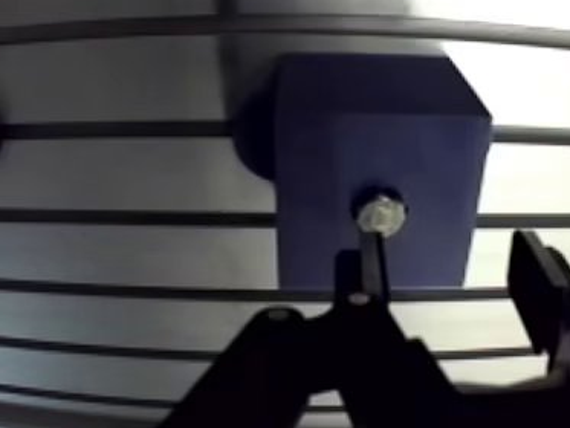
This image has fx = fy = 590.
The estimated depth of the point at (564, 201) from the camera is 11 inches.
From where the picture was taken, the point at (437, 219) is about 8 inches away.
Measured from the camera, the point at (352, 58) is 9 inches away.
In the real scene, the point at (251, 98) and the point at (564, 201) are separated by 7 inches, point to point.
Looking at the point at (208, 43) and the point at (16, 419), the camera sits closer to the point at (208, 43).
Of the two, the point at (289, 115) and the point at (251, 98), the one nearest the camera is the point at (289, 115).
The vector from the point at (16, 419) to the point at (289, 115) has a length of 14 inches.
